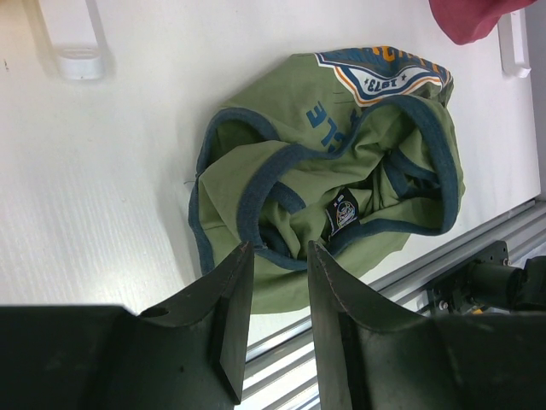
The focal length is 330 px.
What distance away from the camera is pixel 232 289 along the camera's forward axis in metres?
0.090

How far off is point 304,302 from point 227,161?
0.501 ft

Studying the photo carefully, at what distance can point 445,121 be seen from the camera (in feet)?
0.925

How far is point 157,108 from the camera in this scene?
274 millimetres

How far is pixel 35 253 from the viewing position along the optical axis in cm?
23.6

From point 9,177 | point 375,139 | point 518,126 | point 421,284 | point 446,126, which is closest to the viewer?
point 9,177

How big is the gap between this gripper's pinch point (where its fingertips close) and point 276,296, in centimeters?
15.4

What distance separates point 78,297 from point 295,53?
0.296 m

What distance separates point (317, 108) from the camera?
310 millimetres

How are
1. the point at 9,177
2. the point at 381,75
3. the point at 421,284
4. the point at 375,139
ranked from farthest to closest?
the point at 421,284, the point at 381,75, the point at 375,139, the point at 9,177

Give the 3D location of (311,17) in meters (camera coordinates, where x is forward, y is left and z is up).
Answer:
(0.349, -0.036, 0.198)

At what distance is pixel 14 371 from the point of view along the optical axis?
0.101 ft

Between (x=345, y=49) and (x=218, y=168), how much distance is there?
21.3cm

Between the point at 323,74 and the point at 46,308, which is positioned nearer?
the point at 46,308

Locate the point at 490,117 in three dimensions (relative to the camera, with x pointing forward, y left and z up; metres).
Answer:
(0.528, -0.341, 0.141)

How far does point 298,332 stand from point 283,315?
29 millimetres

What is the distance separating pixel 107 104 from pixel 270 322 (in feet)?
0.803

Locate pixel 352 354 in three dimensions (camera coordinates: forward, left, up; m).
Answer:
(0.054, -0.012, -0.024)

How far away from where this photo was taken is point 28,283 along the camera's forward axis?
0.768 ft

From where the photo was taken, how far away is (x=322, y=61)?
32.3 cm

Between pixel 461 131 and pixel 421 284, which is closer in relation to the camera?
pixel 421 284

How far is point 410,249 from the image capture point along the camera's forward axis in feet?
1.446

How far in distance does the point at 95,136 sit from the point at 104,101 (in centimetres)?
2.8

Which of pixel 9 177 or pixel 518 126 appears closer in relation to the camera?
pixel 9 177

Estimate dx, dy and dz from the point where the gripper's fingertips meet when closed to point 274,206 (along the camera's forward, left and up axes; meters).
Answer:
(0.112, 0.003, 0.019)

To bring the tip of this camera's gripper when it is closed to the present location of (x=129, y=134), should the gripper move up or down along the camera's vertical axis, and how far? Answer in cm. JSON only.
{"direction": "up", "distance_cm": 7.6}

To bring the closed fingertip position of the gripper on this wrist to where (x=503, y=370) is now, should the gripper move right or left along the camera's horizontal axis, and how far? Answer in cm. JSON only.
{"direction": "right", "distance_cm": 2.0}
